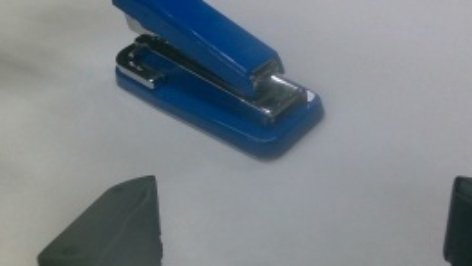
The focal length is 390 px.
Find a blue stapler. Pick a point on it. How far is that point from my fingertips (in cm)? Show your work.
Where the fingertips would meet: pixel (298, 196), depth ~ 11.2 cm
Blue stapler: pixel (196, 66), depth ~ 21.0 cm
Ahead = object depth - fingertip depth = 21.0 - 11.2 = 9.8 cm
Right of the fingertips ~ -4.7 cm
Down from the fingertips ~ -6.4 cm
Total distance = sqrt(ahead**2 + right**2 + down**2) = sqrt(9.8**2 + (-4.7)**2 + (-6.4)**2) = 12.6 cm
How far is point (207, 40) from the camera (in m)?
0.19
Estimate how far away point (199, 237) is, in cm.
16.4
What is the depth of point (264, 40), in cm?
26.8
